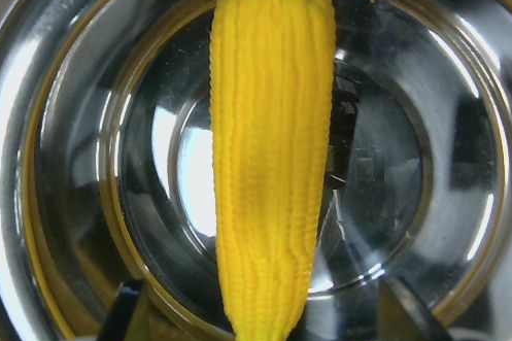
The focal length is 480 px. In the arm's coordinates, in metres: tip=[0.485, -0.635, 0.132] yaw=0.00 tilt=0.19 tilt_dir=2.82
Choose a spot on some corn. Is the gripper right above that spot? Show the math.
Corn: at (272, 41)
Going straight down, the gripper lands at: (272, 260)
Offset right in the picture ≈ 0.004 m
Offset up in the picture ≈ 0.088 m
Picture right, in the arm's axes = (cos(yaw), sin(yaw)) = (cos(0.00), sin(0.00)) = (1.000, 0.000)
Picture up, in the arm's axes = (-sin(yaw), cos(yaw)) = (0.000, 1.000)
Move = offset right × picture right + offset up × picture up = 0.004 × (1.000, 0.000) + 0.088 × (0.000, 1.000) = (0.004, 0.088) m
Target = tip + move = (0.485, -0.635) + (0.004, 0.088) = (0.489, -0.547) m
Distance to move = √(0.004² + 0.088²) = 0.088 m
Lined up (within 0.02 m)? 0.088 ≥ 0.02, so no
